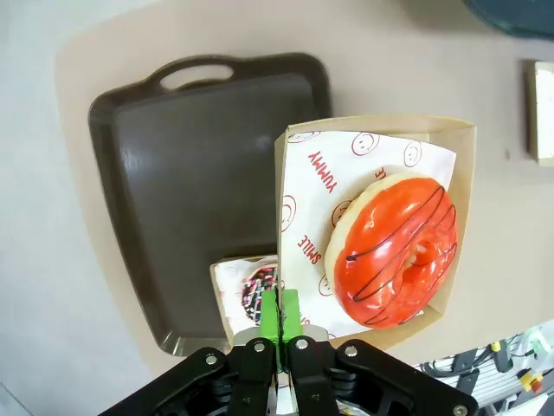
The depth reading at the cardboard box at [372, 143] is 14.8 centimeters.
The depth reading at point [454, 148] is 17.0 centimeters.
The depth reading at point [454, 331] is 44.4 centimeters.
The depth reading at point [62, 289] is 141.4 centimeters.
